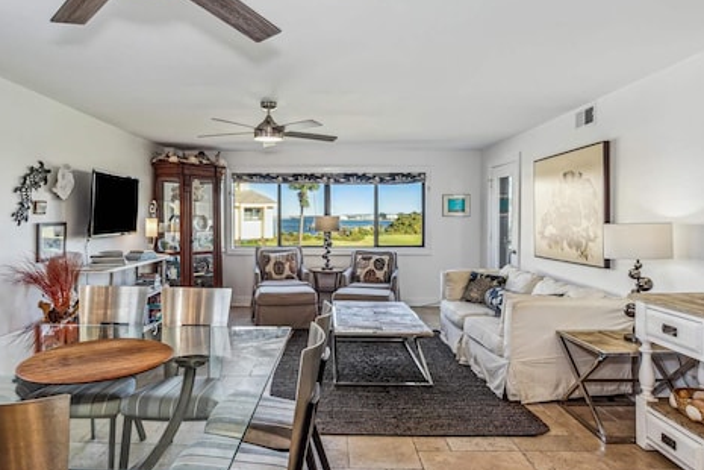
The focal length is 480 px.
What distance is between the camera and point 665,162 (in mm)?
3451

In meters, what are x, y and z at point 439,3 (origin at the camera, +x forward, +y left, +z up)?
(2.36, -0.42, 1.13)

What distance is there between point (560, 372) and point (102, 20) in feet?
12.2

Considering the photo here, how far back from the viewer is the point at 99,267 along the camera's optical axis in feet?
14.2

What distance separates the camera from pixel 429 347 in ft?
16.3

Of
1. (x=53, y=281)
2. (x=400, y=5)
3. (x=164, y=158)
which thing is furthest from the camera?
(x=164, y=158)

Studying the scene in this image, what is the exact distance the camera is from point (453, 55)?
3117 mm

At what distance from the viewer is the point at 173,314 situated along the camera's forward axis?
3.02 metres

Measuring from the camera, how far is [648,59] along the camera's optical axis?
3257mm

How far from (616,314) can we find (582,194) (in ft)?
4.43

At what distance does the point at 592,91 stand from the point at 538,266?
2.05 metres

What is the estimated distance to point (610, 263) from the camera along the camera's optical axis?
4060 mm

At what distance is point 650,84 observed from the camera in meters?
3.61

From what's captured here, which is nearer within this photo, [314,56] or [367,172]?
[314,56]

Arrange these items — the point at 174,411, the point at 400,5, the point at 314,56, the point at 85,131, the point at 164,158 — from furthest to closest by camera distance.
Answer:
the point at 164,158
the point at 85,131
the point at 314,56
the point at 400,5
the point at 174,411

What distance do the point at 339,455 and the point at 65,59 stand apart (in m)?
3.05

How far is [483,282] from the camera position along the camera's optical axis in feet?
16.9

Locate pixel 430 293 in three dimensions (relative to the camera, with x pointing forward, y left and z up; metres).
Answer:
(7.42, -1.19, -0.89)

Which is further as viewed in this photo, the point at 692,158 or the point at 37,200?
the point at 37,200

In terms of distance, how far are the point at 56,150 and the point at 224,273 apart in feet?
11.1

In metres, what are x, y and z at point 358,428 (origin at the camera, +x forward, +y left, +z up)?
(3.04, -0.03, -1.22)

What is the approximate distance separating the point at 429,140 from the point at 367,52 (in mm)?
3610

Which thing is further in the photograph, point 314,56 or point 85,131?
point 85,131
